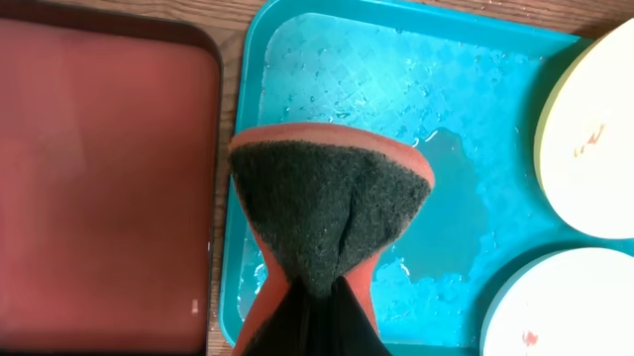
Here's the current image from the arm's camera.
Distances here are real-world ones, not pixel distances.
**What distance is there between the spot at pixel (134,115) and the spot at pixel (121,151)? No need to be exact.**
1 inch.

**What is the depth value of the spot at pixel (330,105)? No need to be exact.**
10 inches.

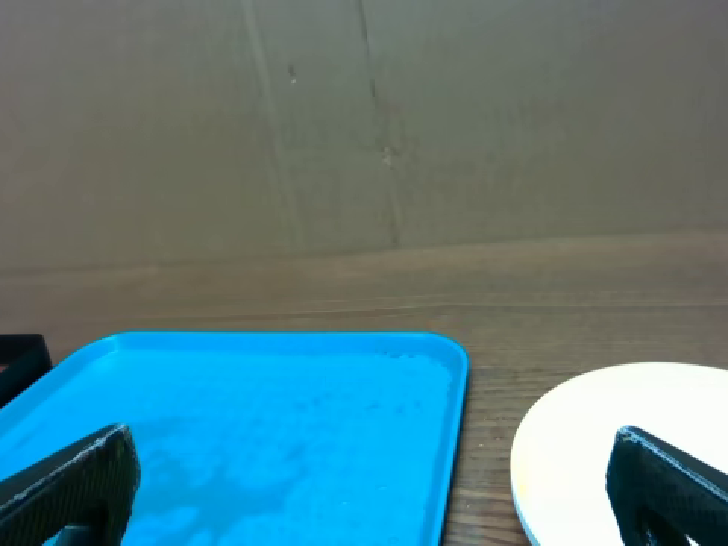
**What distance is there between the spot at pixel (211,220) and the spot at pixel (517,489)? No need to be exact.**
23 inches.

**What is the depth value of the spot at pixel (640,185)? No need to be exact.**
21 inches.

